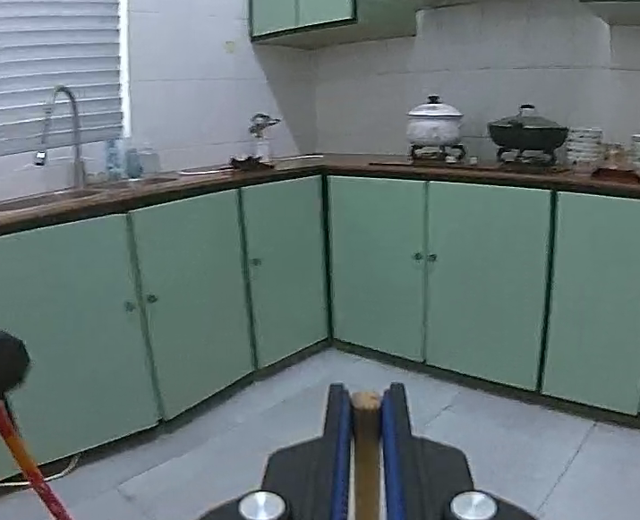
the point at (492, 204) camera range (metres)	1.7
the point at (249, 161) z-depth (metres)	2.0
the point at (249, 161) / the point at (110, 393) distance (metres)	1.0
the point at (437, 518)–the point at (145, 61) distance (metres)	2.3
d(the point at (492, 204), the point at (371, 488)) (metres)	1.7
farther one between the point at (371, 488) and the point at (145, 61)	point at (145, 61)
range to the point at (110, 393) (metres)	1.5
